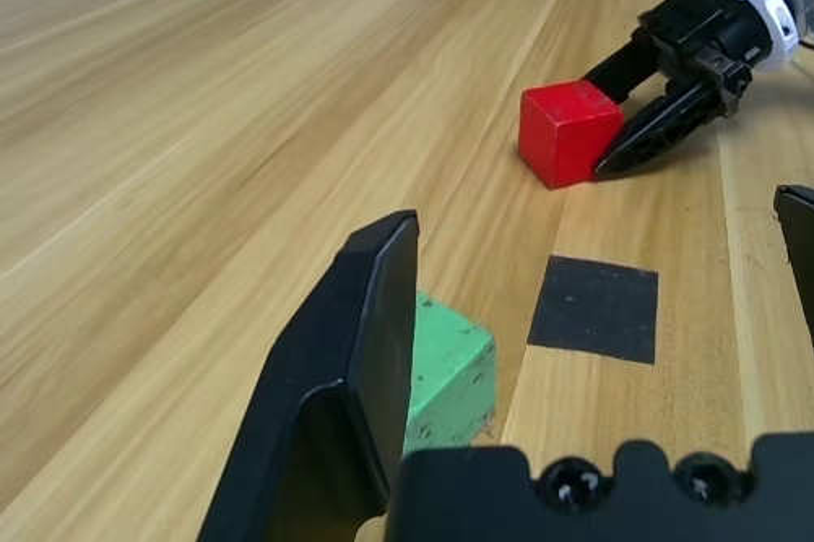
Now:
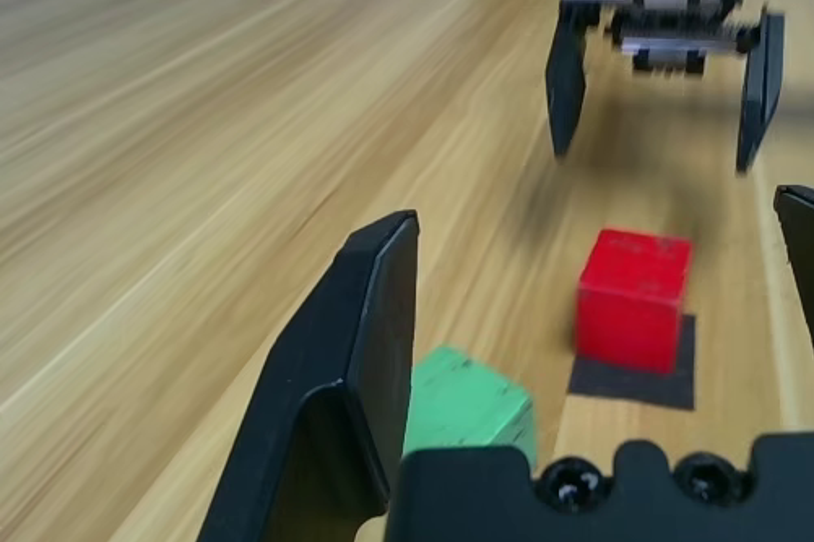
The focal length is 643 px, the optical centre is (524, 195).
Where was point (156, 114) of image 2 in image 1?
[101, 52]
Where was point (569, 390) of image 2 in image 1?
[529, 340]
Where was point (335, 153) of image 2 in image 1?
[293, 101]
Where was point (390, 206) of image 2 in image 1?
[349, 158]
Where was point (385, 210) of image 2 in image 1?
[345, 159]
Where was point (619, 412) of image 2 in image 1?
[580, 363]
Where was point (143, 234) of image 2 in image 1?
[83, 171]
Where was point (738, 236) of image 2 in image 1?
[701, 200]
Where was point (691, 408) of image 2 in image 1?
[651, 361]
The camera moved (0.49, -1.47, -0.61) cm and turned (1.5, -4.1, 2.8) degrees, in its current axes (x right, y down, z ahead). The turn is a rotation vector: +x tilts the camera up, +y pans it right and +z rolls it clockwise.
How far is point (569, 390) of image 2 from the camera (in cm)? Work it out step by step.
In image 1: (529, 340)
Lens distortion: small
Corrected for the turn = (529, 340) rotated by (-1.5, 4.1, -2.8) degrees = (583, 357)
Parallax in y = 357 - 390 = -33 px
Pixels from centre = 357 - 195 = 162 px
Depth = (focal length * move down - pixels from centre * move ahead) / parallax = (643 * (-1.47) - 162 * (-0.61)) / (-33) = (-945.21 - (-98.82)) / (-33) = -846.39 / (-33) = 25.6 cm
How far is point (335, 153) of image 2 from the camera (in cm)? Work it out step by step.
In image 1: (293, 101)
Lens distortion: small
Corrected for the turn = (293, 101) rotated by (-1.5, 4.1, -2.8) degrees = (341, 130)
Parallax in y = 130 - 153 = -23 px
Pixels from centre = 130 - 195 = -65 px
Depth = (focal length * move down - pixels from centre * move ahead) / parallax = (643 * (-1.47) - (-65) * (-0.61)) / (-23) = (-945.21 - 39.65) / (-23) = -984.86 / (-23) = 42.8 cm
